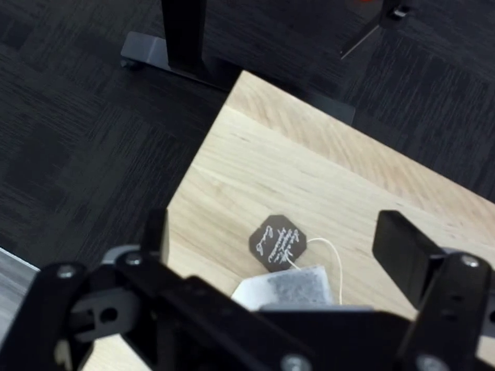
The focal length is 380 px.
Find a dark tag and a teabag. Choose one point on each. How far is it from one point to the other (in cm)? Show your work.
Dark tag: pixel (278, 243), depth ≈ 21.7 cm
Teabag: pixel (298, 286), depth ≈ 20.6 cm
Offset across the image ≈ 2.3 cm
Depth offset = 21.7 - 20.6 = 1.1 cm
Straight-line distance = √(offset across the image² + depth offset²) = √(2.3² + 1.1²) = 2.5 cm
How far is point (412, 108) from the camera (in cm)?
115.7
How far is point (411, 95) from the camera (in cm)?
116.0
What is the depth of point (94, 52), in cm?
110.7
